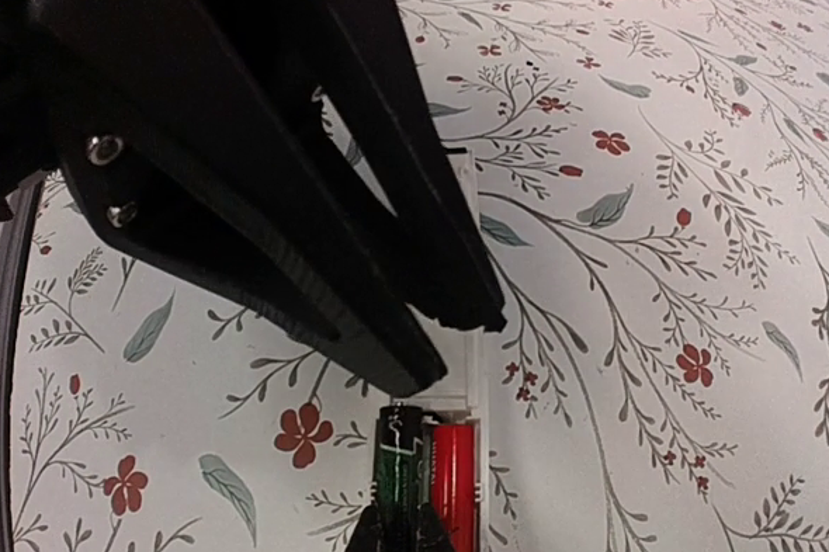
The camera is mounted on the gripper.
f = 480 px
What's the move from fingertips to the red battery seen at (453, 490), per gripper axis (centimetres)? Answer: 1.3 centimetres right, 0.1 centimetres up and 0.8 centimetres forward in the gripper frame.
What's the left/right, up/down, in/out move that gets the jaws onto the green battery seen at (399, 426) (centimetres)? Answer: About 0.1 centimetres right, 1.2 centimetres up and 1.8 centimetres forward.
